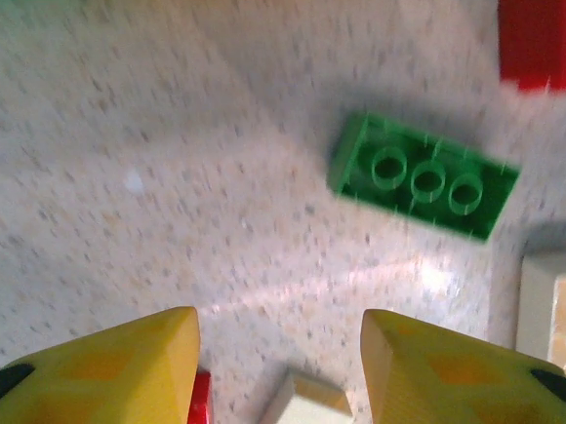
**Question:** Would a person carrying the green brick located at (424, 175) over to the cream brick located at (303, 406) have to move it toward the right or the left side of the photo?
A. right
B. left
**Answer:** B.

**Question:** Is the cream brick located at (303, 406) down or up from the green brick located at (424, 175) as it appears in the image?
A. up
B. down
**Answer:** B.

